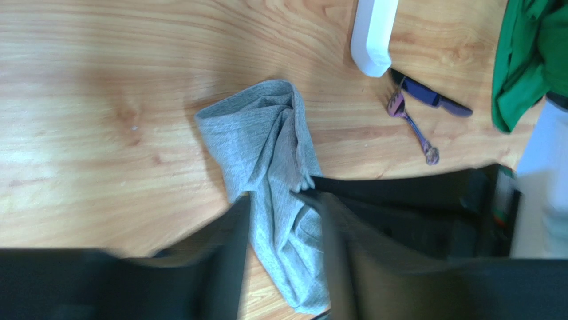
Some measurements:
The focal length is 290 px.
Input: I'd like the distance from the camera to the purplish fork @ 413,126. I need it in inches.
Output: 13.9 inches.
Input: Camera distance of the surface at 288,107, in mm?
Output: 220 millimetres.
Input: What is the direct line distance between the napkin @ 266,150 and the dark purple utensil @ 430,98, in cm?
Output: 24.4 centimetres.
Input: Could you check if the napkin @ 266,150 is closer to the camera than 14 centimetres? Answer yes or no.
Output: No.
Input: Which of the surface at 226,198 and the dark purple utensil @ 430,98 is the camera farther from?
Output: The dark purple utensil @ 430,98.
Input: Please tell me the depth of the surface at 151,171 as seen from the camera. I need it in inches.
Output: 8.0 inches.
